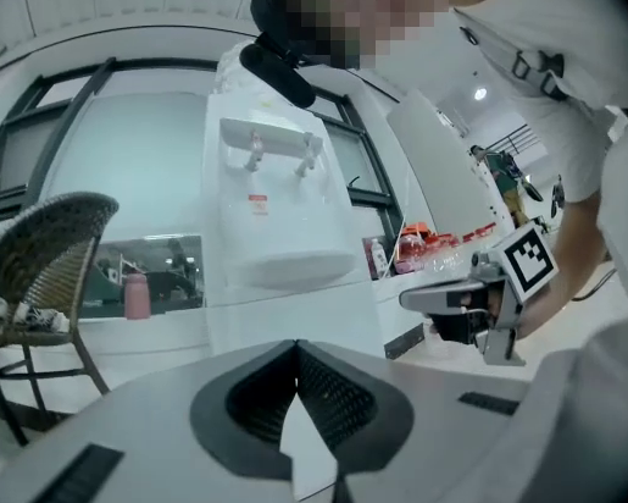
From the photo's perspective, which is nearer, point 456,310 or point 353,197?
point 456,310

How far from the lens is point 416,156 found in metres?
1.364

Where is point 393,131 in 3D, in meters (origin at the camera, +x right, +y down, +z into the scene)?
(0.770, -1.122, 1.497)

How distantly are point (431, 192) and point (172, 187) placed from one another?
1.793m

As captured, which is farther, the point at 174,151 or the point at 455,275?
the point at 174,151

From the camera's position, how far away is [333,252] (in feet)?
0.914

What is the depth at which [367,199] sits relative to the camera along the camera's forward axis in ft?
4.698

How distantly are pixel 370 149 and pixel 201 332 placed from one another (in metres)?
1.979

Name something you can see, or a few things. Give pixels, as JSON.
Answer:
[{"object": "white water dispenser", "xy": [276, 222]}]

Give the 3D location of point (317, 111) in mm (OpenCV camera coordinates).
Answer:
(74, -1493, 1681)

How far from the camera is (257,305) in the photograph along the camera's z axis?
228mm

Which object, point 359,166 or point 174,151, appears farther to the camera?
point 359,166

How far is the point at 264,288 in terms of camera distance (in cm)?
23.6

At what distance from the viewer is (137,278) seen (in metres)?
0.391

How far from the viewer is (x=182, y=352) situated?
0.394 meters

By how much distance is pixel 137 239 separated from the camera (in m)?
0.670

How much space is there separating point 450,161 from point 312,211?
1.422 metres

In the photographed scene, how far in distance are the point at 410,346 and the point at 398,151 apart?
154.5 centimetres
